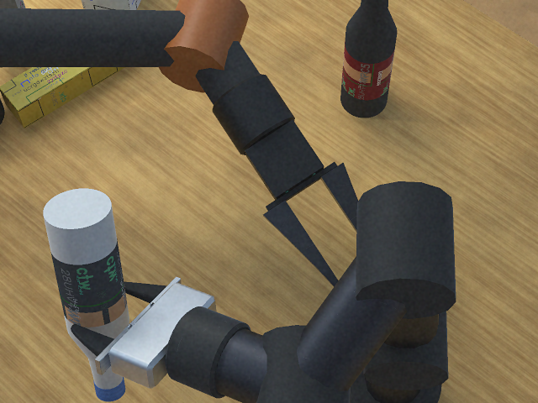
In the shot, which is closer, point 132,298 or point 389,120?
point 132,298

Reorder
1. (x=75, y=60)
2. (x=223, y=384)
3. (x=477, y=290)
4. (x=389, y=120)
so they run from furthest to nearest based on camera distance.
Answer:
(x=389, y=120) → (x=477, y=290) → (x=75, y=60) → (x=223, y=384)

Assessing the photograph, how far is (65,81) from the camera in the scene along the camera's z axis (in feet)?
4.300

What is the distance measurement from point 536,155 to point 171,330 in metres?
0.580

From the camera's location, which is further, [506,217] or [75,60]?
[506,217]

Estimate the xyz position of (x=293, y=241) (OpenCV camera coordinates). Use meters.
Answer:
(0.026, 0.042, 1.096)

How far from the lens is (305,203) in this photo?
1267 millimetres

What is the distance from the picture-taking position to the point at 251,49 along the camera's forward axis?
1382 mm

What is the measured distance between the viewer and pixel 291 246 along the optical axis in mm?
1239

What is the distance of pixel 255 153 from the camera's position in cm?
109.6

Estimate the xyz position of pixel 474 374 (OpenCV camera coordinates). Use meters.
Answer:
(0.228, 0.192, 1.159)

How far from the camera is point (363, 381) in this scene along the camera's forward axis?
3.675ft

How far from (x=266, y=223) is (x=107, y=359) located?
14.76 inches

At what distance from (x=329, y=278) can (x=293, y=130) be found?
0.524 feet

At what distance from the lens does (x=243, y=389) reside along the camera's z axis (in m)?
0.886

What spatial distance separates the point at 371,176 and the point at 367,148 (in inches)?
1.63

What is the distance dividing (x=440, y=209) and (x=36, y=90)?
0.652m

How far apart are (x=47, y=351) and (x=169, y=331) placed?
29.8cm

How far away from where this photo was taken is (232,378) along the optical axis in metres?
0.888

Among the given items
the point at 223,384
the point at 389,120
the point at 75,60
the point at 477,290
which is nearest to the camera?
the point at 223,384

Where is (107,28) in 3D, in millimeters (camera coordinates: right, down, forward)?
(-167, -178, 1074)

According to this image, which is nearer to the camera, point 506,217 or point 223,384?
point 223,384

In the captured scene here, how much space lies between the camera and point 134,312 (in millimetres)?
1201
